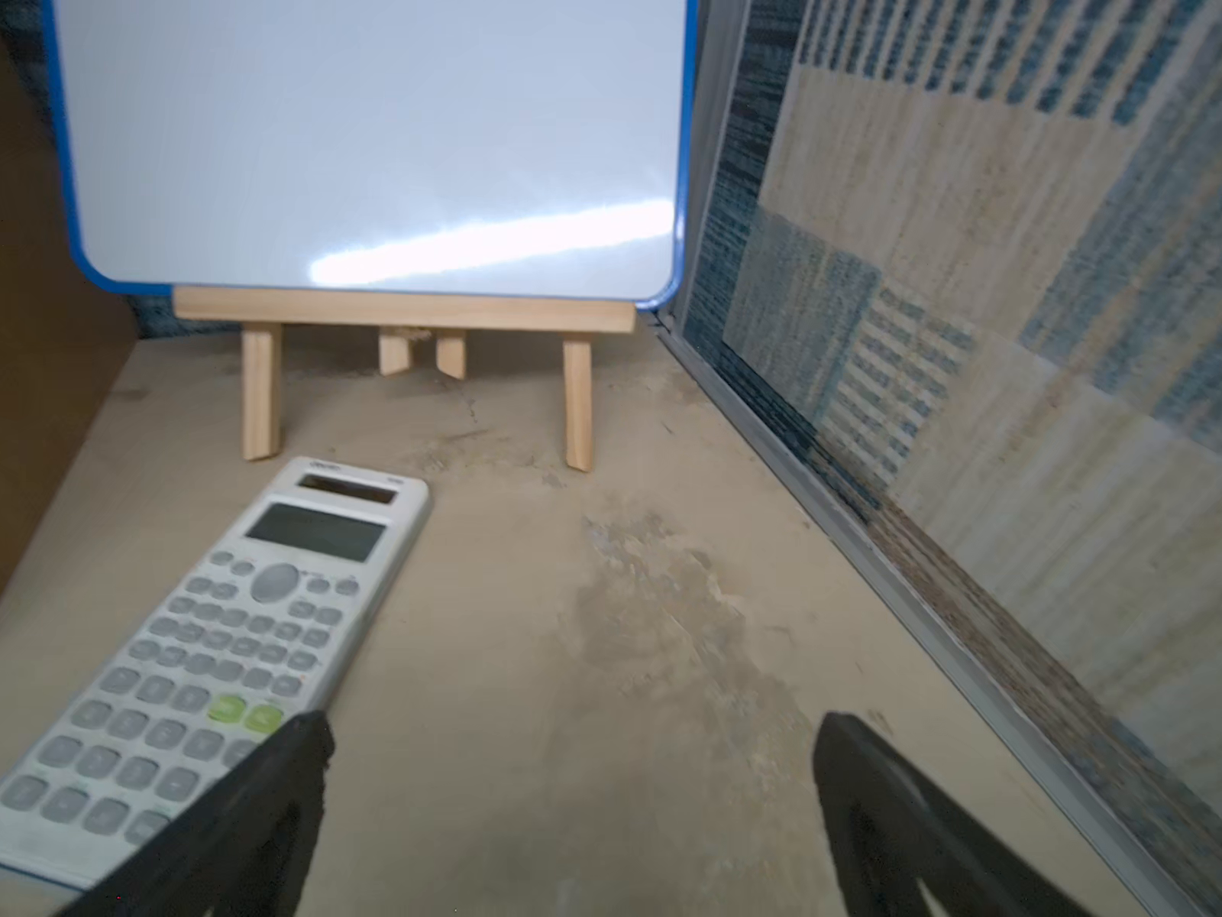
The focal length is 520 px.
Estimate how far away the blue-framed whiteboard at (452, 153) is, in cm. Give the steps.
Real size ~ 29.7 cm
Edge pixels: (61, 153), (686, 153)
Apparent size = 686 - 61 = 625 px
Depth = focal length * real size / apparent size = 520 * 29.7 / 625 = 24.7 cm
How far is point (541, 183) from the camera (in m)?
0.26
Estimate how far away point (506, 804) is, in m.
0.18
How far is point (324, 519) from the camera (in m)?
0.24
